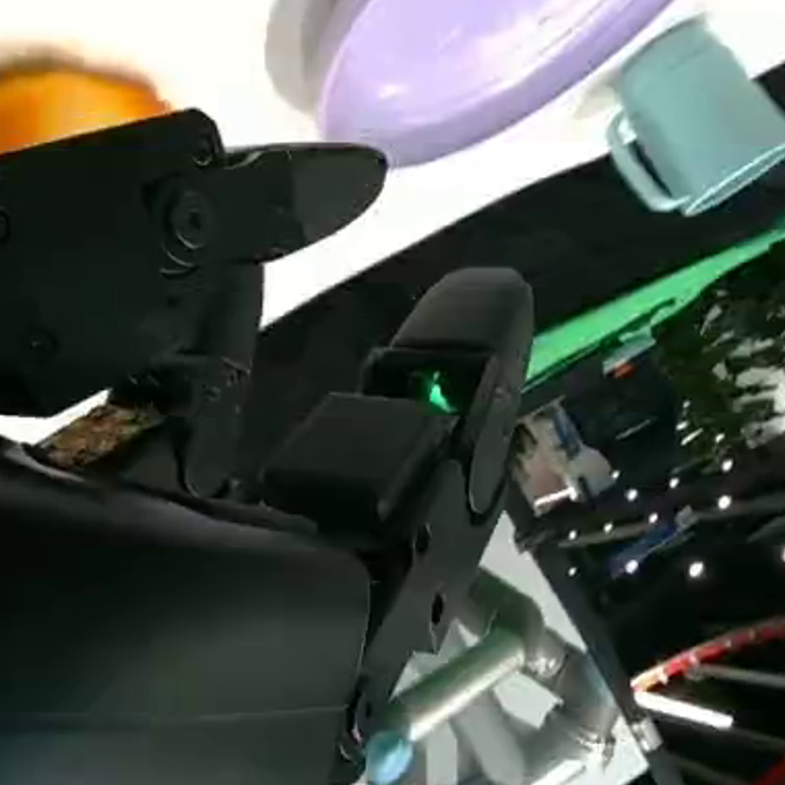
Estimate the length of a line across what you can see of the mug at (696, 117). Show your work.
True span ≈ 9.0 cm
Edges: (627, 176), (747, 75)
Span in pixels = √((747 - 627)² + (176 - 75)²) = 157 px
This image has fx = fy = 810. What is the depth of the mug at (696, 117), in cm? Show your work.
Distance from the camera = focal length × true span / span in pixels = 810 × 9.0 / 157 = 46.4 cm
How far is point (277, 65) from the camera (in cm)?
28.5
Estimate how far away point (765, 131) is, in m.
0.46
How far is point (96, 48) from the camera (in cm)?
22.8
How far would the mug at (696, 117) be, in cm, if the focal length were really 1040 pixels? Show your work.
Distance from the camera = focal length × true span / span in pixels = 1040 × 9.0 / 157 = 59.6 cm
